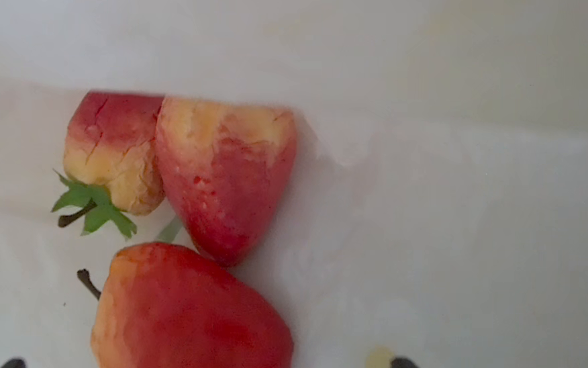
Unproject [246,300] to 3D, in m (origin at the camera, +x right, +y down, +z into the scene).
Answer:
(-0.018, 0.037, 0.163)

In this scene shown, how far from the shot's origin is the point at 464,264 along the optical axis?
152mm

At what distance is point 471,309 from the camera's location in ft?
0.492

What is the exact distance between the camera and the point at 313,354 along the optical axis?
17.1 cm

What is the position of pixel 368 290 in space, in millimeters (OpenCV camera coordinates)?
(23, 32, 165)

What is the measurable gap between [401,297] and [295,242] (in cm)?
4.1

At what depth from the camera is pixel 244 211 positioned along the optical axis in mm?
168

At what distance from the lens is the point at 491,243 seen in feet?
0.491

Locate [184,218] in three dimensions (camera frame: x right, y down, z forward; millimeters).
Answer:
(-43, 12, 174)

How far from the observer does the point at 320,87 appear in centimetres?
18.4

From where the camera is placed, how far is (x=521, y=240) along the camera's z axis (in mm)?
146

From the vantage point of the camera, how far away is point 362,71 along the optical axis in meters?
0.176

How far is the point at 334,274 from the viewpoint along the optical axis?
17.2 centimetres

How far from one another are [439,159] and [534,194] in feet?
0.086
